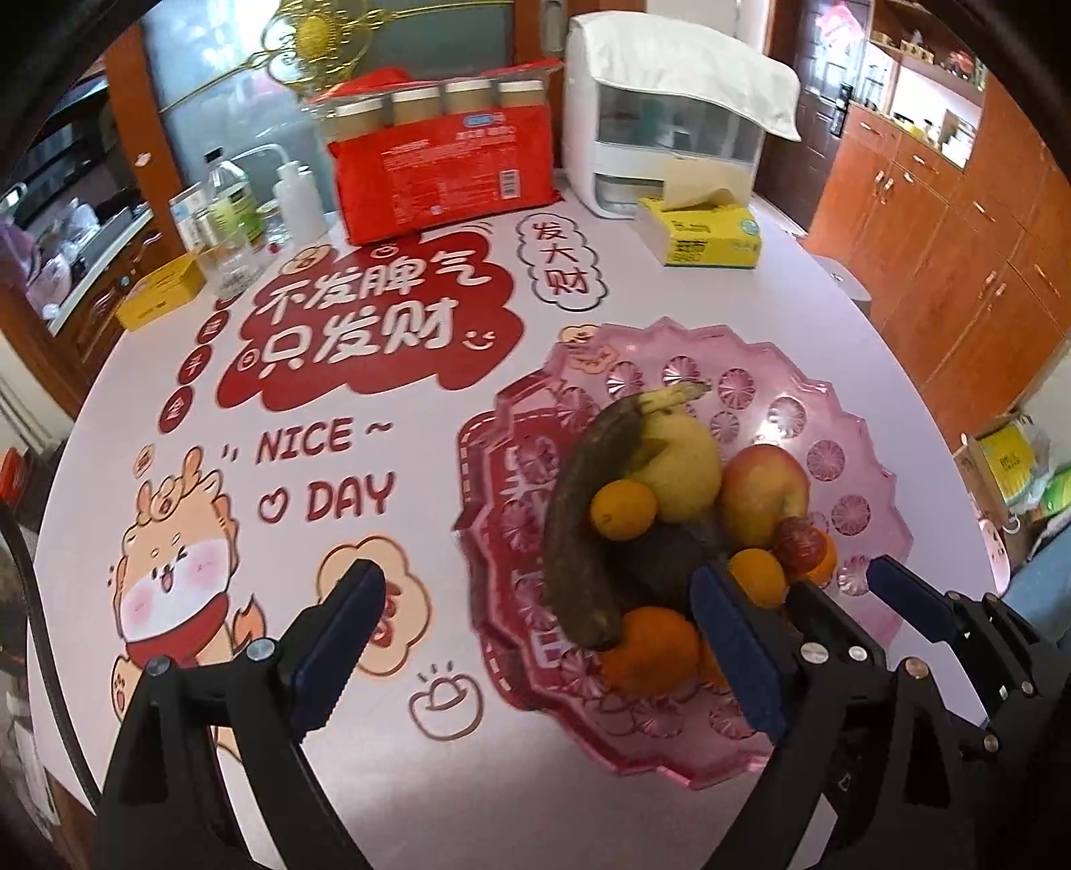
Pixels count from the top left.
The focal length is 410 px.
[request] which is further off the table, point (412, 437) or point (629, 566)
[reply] point (629, 566)
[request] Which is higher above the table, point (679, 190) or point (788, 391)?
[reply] point (679, 190)
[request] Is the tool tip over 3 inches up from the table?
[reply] yes
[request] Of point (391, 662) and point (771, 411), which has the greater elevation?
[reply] point (771, 411)
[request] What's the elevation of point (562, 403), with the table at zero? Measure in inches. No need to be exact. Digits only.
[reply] 2
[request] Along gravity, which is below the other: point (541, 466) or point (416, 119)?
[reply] point (541, 466)
